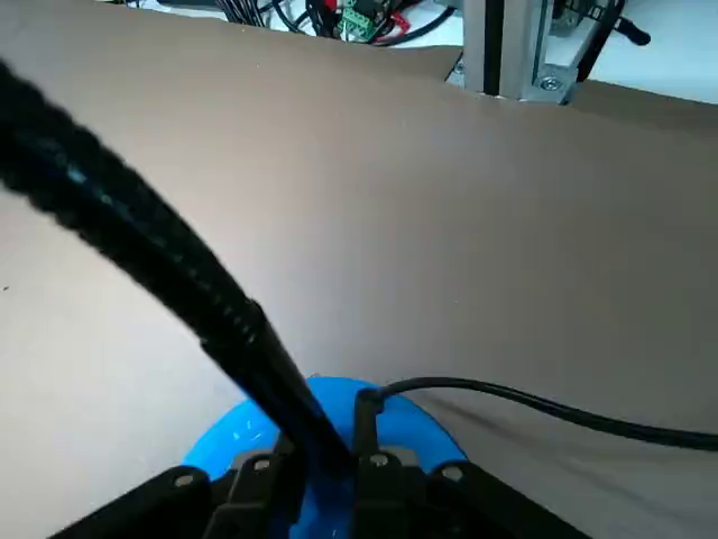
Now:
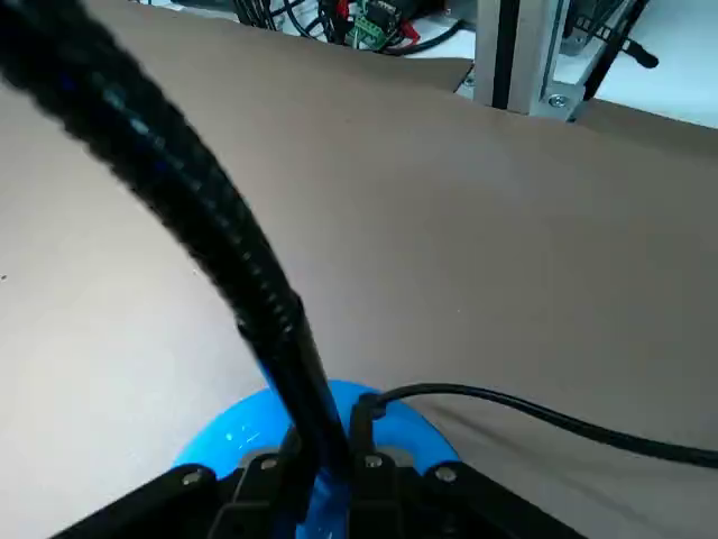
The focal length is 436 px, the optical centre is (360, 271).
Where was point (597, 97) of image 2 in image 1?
[591, 77]
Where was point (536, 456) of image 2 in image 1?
[537, 445]
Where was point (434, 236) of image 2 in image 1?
[429, 228]
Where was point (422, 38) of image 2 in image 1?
[412, 27]
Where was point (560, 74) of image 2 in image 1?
[552, 56]
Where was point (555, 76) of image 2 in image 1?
[547, 59]
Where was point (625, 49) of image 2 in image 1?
[616, 28]
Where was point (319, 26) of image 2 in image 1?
[307, 20]
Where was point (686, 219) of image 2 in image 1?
[683, 199]
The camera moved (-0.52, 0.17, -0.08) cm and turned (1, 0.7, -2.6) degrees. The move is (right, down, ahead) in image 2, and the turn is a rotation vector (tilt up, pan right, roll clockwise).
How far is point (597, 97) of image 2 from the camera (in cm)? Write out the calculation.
Same point in image 1: (591, 77)
Lens distortion: small
Corrected for the turn = (591, 77) rotated by (-1, -0.7, 2.6) degrees = (591, 98)
Shift in x = 591 − 597 = -6 px, too small to triangulate
Depth ≈ 28.5 cm
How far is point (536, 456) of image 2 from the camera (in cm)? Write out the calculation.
Same point in image 1: (537, 445)
Lens distortion: small
Corrected for the turn = (537, 445) rotated by (-1, -0.7, 2.6) degrees = (524, 461)
Shift in x = 524 − 536 = -12 px
Pixels from centre = 524 − 360 = 164 px
Depth = (focal length × move right − pixels from centre × move ahead) / shift = (436 × (-0.52) − 164 × (-0.08)) / (-12) = (-226.72 − (-13.12)) / (-12) = -213.6 / (-12) = 17.8 cm
